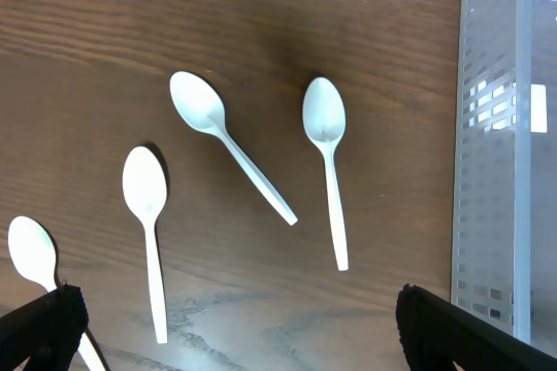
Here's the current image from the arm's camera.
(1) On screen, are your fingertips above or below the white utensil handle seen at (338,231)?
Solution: The fingertips appear below the white utensil handle seen at (338,231) in the image.
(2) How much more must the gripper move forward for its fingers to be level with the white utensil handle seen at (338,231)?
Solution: The gripper's remaining advance to be level with the white utensil handle seen at (338,231) is 6.9 inches.
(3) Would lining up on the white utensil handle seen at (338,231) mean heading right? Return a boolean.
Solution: True
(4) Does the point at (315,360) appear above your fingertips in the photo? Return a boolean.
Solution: False.
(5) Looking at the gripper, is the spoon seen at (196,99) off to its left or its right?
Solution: Aligning the TCP with the spoon seen at (196,99) requires a shift to the left.
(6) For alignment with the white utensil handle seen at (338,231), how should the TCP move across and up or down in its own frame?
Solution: Aligning the claw with the white utensil handle seen at (338,231) in the gripper's own frame takes 3.5 inches right and 3.6 inches down.
